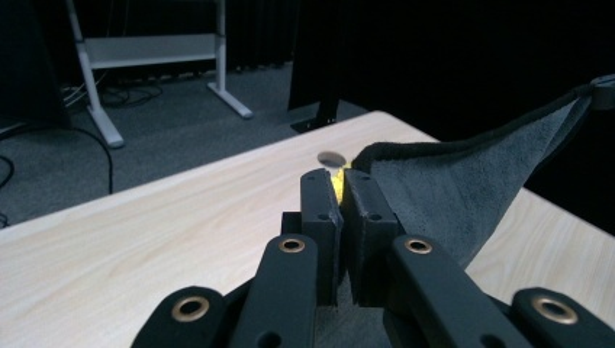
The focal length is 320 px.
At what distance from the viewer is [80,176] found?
140.9cm

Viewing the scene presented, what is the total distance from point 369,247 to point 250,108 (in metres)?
2.154

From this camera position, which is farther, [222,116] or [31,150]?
[222,116]

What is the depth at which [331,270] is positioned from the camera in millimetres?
81

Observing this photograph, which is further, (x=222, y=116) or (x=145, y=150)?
(x=222, y=116)

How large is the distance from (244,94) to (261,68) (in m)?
0.579

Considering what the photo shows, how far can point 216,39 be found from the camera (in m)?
1.990

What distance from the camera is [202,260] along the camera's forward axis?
0.338 m

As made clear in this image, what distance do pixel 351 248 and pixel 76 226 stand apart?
1.234ft

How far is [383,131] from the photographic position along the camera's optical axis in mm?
641

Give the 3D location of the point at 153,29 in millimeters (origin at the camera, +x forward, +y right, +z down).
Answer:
(2003, -991, -927)

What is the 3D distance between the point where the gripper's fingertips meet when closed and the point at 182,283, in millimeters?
262

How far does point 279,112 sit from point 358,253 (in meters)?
2.133

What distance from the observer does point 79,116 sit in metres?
1.770

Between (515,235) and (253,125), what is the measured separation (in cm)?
169.2

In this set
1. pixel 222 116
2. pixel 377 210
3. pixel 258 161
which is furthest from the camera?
pixel 222 116

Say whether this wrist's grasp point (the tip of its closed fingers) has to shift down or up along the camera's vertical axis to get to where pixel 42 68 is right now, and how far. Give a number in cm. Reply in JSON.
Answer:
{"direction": "up", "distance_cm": 42.5}

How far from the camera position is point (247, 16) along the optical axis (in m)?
2.407

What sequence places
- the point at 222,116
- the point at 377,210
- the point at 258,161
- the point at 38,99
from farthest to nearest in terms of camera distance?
the point at 222,116 → the point at 38,99 → the point at 258,161 → the point at 377,210

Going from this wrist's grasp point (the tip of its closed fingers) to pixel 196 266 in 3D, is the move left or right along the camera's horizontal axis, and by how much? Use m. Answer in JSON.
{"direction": "left", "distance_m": 0.127}

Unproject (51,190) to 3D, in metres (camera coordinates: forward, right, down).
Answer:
(1.318, -1.081, 0.069)

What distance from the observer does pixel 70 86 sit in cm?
187.6

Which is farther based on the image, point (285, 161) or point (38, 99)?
point (38, 99)

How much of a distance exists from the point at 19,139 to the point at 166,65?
1.006m

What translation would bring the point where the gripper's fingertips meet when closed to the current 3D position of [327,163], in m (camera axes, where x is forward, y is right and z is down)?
(0.408, 0.022, -0.026)

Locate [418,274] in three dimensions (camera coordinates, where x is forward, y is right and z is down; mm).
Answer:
(62, 22, 20)

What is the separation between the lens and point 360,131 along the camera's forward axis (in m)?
0.627
